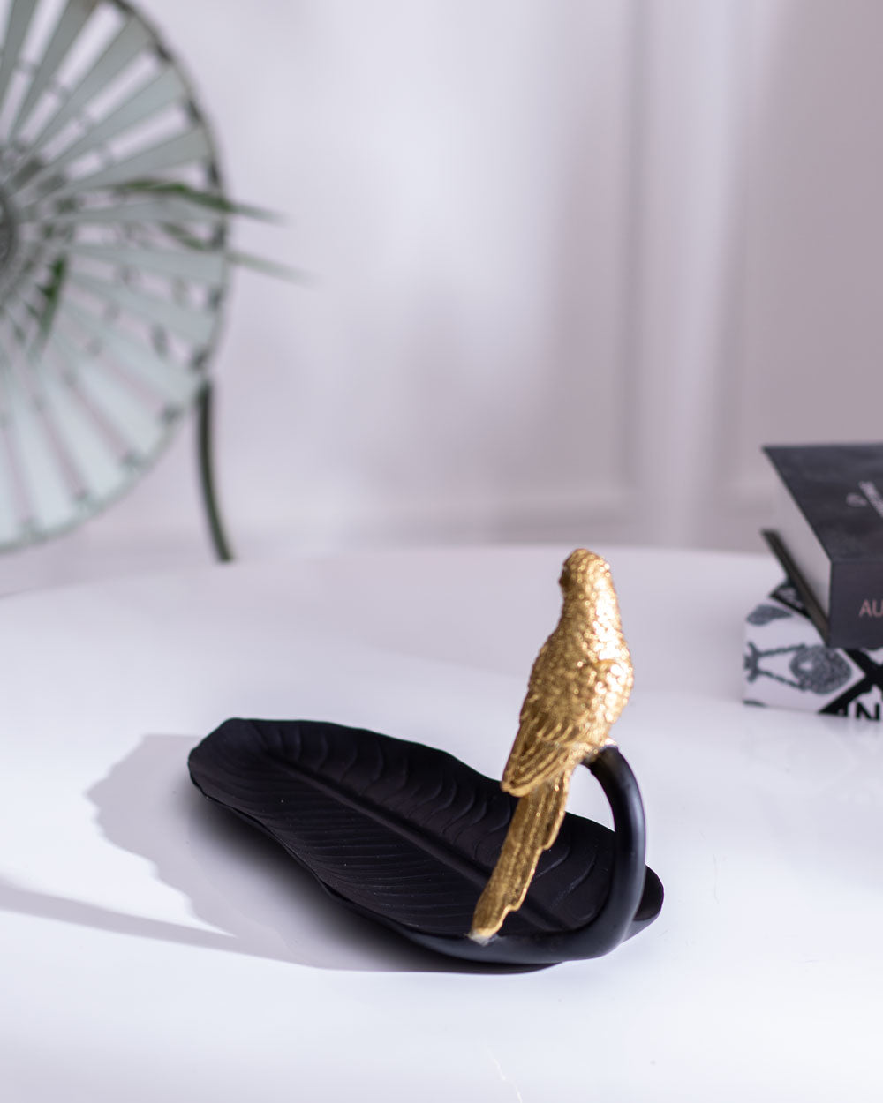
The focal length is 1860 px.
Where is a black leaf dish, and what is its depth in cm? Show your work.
Position in the image: (432, 836)
Edge pixels: (190, 757), (657, 912)
Size in the image = sqrt((657 - 190)^2 + (912 - 757)^2) = 492 px
True size: about 23.6 cm
Depth = focal length * true size / size in the image = 1860 * 23.6 / 492 = 89.2 cm
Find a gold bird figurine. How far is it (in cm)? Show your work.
Position in the image: (559, 727)
Edge pixels: (489, 939), (608, 568)
Size in the image = sqrt((608 - 489)^2 + (939 - 568)^2) = 390 px
True size: about 15.9 cm
Depth = focal length * true size / size in the image = 1860 * 15.9 / 390 = 75.8 cm
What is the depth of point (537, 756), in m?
0.75
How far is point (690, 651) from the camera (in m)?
1.29
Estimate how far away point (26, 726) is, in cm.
110.7
